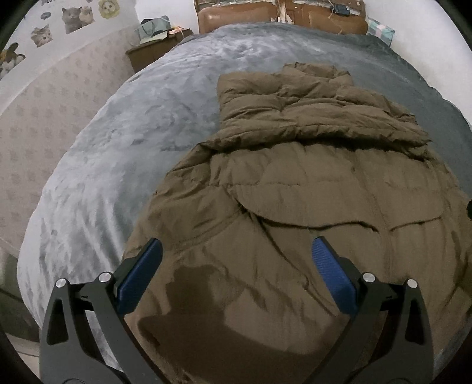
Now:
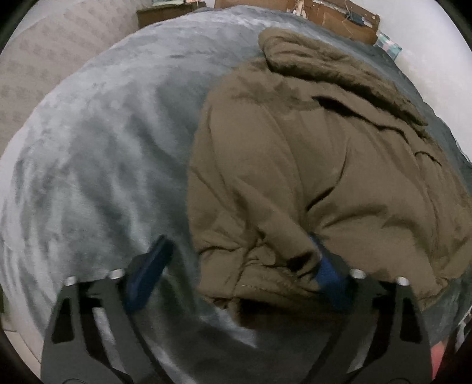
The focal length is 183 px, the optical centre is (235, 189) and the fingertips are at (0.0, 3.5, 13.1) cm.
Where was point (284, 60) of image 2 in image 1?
[227, 134]
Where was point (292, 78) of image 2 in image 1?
[238, 153]
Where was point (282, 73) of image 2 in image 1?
[225, 151]
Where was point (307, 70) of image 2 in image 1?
[254, 139]
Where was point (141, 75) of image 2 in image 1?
[105, 182]
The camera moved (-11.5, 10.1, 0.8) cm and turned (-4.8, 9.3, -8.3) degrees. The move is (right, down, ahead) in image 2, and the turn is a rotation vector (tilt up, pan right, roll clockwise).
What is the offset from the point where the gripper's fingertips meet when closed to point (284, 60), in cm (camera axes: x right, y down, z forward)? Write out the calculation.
Match in image 1: (227, 134)
Lens distortion: too large to triangulate
Depth by eye: about 22.5 cm
Right of the camera: about 7.6 cm
Down from the camera: about -20.1 cm
Offset = (right, down, depth) - fingertips = (7.6, -20.1, 22.5) - (0.0, 3.5, 13.1) = (7.6, -23.6, 9.4) cm
Between the fingers? no
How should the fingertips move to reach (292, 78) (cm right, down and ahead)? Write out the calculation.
Match in image 1: (238, 153)
Lens distortion: too large to triangulate
Depth by eye: about 22.5 cm
Right of the camera: about 8.4 cm
Down from the camera: about -16.5 cm
Offset = (right, down, depth) - fingertips = (8.4, -16.5, 22.5) - (0.0, 3.5, 13.1) = (8.4, -20.0, 9.4) cm
Between the fingers? no
